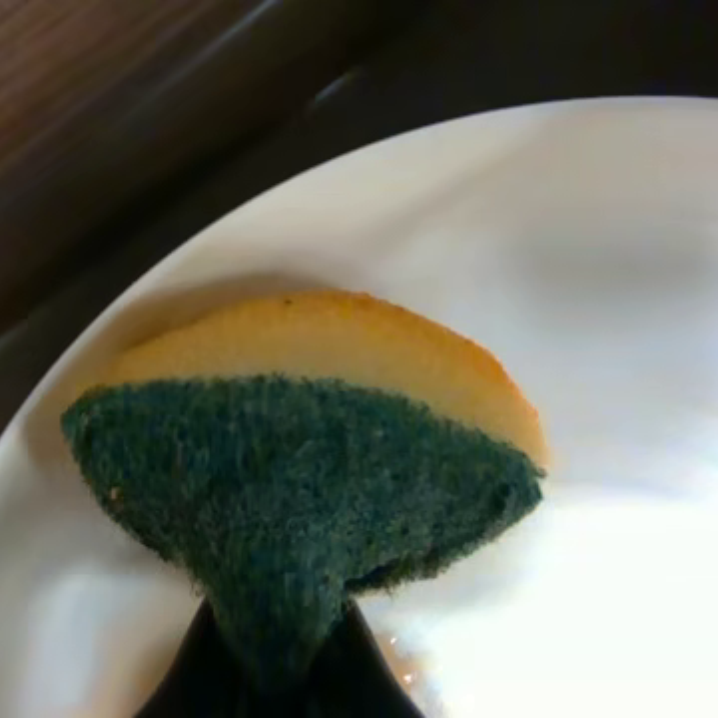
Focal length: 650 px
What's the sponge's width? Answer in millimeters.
47
